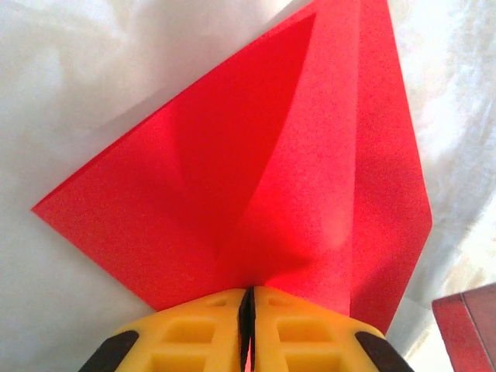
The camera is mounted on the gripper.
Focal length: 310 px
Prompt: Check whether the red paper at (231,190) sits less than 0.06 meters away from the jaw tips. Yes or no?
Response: Yes.

